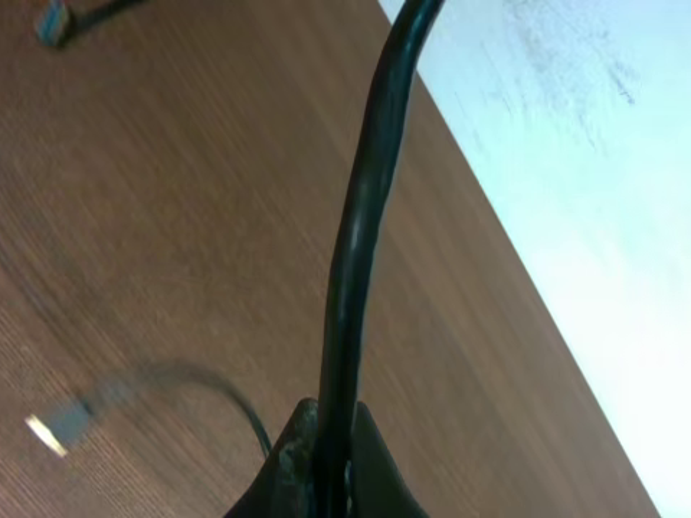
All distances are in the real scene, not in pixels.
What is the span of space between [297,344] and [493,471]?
0.854 ft

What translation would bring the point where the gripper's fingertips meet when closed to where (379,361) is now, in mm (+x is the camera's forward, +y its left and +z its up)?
(322, -32, -58)

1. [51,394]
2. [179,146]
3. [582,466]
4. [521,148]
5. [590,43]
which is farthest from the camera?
[582,466]

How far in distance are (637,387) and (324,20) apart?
1.752ft

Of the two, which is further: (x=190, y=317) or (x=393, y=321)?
(x=393, y=321)

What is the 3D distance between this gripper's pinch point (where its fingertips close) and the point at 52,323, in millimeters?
261

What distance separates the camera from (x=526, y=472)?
502 millimetres

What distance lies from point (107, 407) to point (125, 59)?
0.242m

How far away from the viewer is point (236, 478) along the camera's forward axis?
0.332 meters

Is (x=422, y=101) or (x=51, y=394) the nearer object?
(x=51, y=394)

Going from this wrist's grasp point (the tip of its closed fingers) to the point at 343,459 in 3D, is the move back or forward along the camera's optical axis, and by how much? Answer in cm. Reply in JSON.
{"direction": "back", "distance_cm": 2.2}

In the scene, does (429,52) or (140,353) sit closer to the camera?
(140,353)

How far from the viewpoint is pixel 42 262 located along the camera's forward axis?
28.6 centimetres

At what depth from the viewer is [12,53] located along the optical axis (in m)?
0.294

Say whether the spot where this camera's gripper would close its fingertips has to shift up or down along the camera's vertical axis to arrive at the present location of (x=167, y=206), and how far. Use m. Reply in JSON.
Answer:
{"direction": "up", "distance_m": 0.072}

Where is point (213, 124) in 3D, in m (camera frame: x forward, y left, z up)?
(0.363, 0.103, 0.105)

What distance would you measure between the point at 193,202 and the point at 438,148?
27.4 centimetres

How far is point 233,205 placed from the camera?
363mm

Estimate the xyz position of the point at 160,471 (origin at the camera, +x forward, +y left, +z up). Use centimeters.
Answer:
(30.6, 12.2, -14.0)

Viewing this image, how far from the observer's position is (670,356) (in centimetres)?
49.6

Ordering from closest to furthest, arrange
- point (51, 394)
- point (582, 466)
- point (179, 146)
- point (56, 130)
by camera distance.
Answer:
point (51, 394) → point (56, 130) → point (179, 146) → point (582, 466)

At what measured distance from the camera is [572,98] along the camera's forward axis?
0.417 metres

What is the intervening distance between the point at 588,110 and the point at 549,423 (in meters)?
0.345

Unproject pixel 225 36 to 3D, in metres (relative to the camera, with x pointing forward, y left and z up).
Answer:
(0.380, 0.099, 0.182)

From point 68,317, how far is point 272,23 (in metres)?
0.292

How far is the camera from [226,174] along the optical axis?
36.3cm

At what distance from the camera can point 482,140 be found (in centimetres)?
49.8
